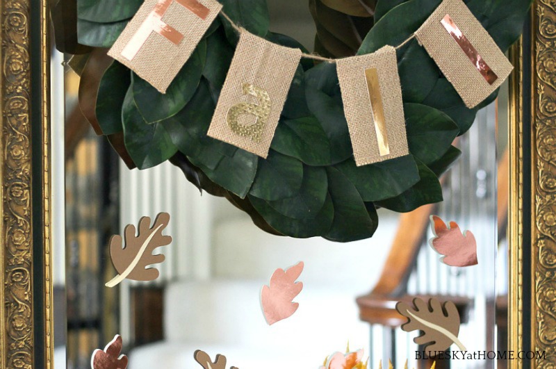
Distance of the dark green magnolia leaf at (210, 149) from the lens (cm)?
Around 114.2 cm

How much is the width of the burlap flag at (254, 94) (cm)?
Around 8.6 cm

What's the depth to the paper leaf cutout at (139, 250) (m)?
Around 1.231 m

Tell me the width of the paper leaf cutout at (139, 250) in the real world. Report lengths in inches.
Around 3.5 in

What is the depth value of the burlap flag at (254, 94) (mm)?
Around 1139 mm

